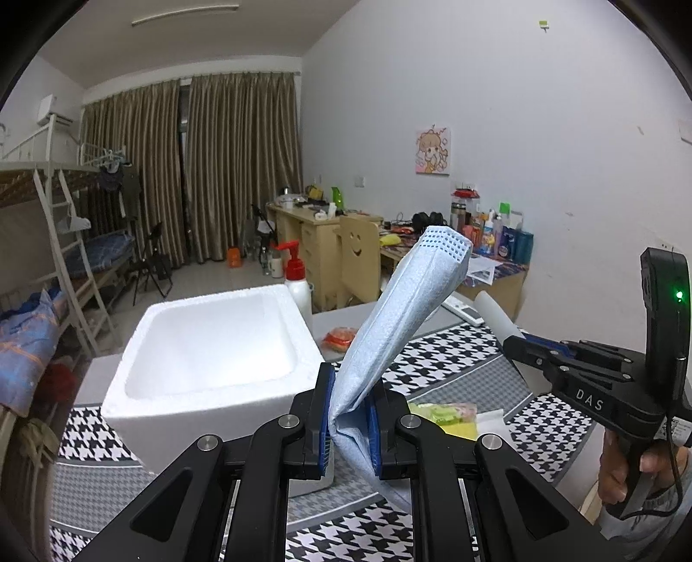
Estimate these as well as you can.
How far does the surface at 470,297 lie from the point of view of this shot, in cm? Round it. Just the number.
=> 80
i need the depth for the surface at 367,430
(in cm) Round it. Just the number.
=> 8
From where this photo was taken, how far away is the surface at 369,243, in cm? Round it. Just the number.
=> 118
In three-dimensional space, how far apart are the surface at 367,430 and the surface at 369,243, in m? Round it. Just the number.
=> 1.14
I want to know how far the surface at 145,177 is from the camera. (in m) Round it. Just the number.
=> 2.47
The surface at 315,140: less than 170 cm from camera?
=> No.
